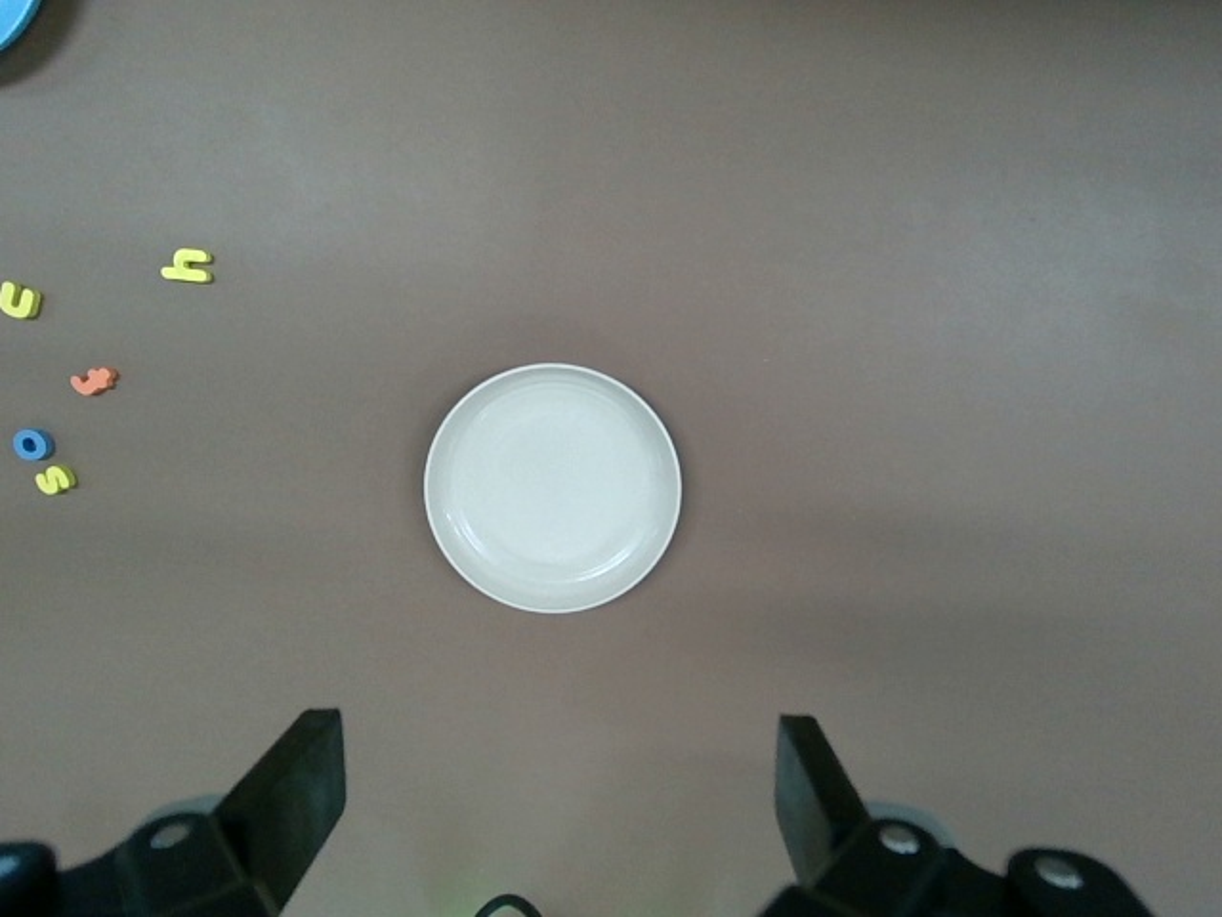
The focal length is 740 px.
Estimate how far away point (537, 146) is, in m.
0.546
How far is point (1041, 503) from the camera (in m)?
0.603
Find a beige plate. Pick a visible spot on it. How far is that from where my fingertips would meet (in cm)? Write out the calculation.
Where the fingertips would meet: at (566, 730), depth ≈ 16.4 cm
Beige plate: at (554, 490), depth ≈ 59.3 cm
Forward = object depth − fingertip depth = 59.3 − 16.4 = 42.9 cm
Right of the fingertips ≈ -3.8 cm
Down from the fingertips ≈ -3.7 cm
Straight-line distance = √(forward² + right² + down²) = √(42.9² + (-3.8)² + (-3.7)²) = 43.2 cm
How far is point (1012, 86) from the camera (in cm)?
54.2
